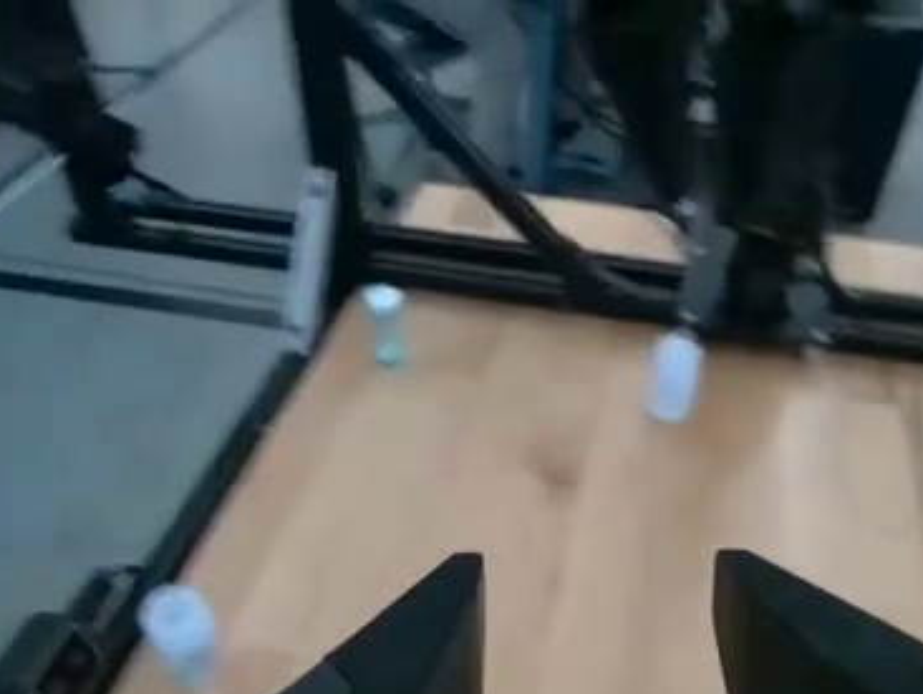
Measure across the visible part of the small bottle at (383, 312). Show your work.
Real size ≈ 6.4 cm
Edge pixels: (382, 285), (386, 363)
Size in pixels = √((386 - 382)² + (363 - 285)²) = 78 px
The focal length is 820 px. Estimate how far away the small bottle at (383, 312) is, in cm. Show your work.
Depth = focal length × real size / size in pixels = 820 × 6.4 / 78 = 67.3 cm
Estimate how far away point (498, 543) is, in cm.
54.4
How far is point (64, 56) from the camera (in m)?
0.67
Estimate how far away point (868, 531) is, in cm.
56.1
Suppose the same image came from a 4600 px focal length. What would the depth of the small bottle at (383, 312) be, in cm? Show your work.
Depth = focal length × real size / size in pixels = 4600 × 6.4 / 78 = 377.4 cm
